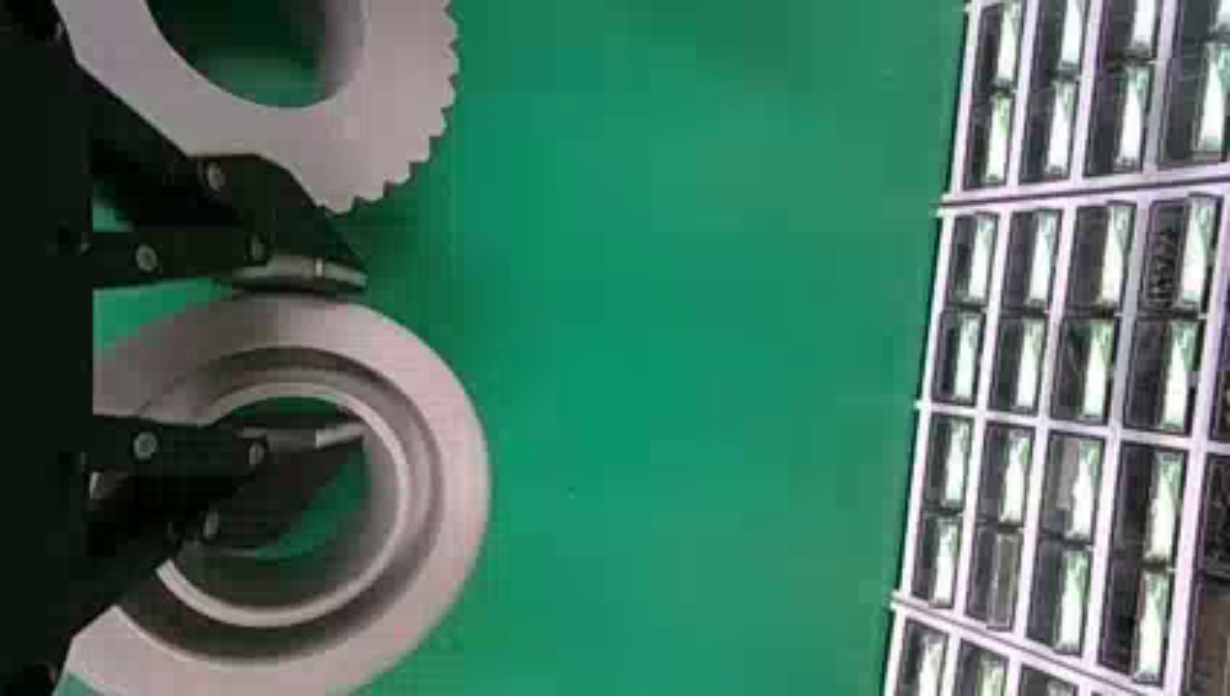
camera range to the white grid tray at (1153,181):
411 mm
